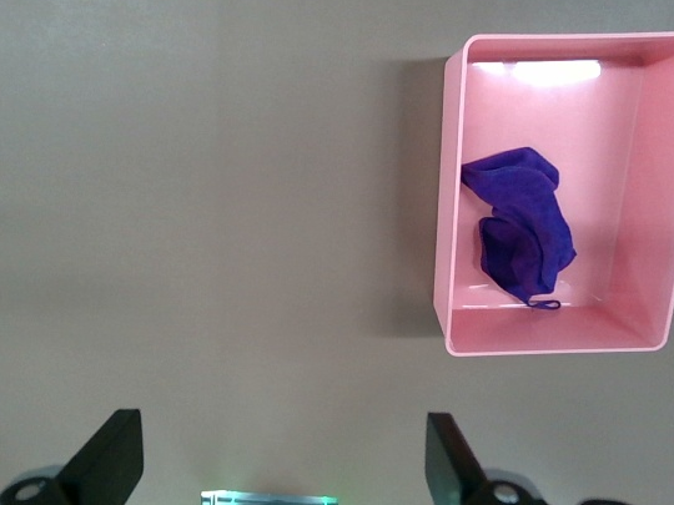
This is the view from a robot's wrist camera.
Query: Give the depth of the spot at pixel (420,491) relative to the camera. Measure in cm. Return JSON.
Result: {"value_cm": 70}
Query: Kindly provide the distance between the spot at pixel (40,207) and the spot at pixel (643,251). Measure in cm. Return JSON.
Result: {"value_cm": 70}
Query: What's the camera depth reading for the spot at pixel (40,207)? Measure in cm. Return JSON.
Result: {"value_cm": 56}
